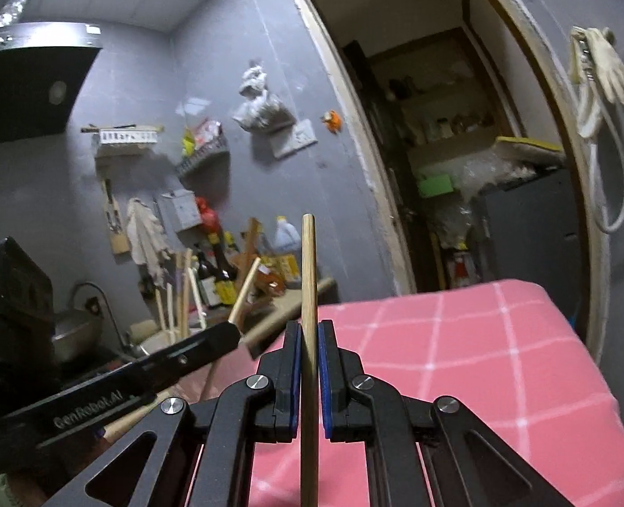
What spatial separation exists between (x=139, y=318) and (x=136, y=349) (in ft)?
0.74

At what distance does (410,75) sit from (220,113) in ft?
5.10

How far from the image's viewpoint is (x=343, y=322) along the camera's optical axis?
0.49 meters

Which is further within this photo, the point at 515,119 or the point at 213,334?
the point at 515,119

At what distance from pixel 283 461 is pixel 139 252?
886 mm

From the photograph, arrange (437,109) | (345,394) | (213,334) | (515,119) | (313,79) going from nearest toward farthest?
(345,394) → (213,334) → (313,79) → (515,119) → (437,109)

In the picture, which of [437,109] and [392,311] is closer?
[392,311]

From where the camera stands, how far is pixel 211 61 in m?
0.99

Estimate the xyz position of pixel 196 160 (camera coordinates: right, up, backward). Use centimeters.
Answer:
(-46.7, 38.1, -101.1)

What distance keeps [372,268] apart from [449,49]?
1.91 meters

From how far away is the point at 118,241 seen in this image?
80.4 cm

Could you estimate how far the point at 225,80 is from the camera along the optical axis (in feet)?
3.22

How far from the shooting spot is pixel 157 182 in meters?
0.99

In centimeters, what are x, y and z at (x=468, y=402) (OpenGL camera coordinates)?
(15.5, -14.5, -20.9)

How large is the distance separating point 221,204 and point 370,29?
5.604 ft

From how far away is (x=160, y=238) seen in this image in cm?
92.7

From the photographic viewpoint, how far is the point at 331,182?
2.910 ft

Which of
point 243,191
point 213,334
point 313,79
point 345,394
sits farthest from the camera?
point 243,191

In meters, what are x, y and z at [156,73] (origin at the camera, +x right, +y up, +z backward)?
(-0.781, 0.917, -1.007)

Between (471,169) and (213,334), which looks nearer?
(213,334)

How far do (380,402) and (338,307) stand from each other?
52.5cm

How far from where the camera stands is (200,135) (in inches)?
39.84

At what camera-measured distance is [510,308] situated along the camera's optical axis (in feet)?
1.04
